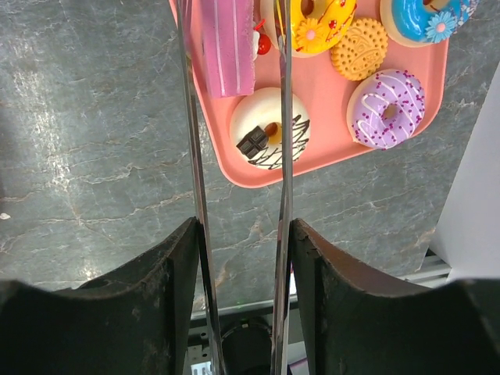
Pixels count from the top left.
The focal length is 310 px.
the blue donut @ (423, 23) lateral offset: 13.5 cm right.
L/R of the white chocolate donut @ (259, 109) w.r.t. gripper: Right.
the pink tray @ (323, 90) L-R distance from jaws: 7.0 cm right.
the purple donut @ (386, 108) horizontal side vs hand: Right.
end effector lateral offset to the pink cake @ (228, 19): 0.9 cm left.
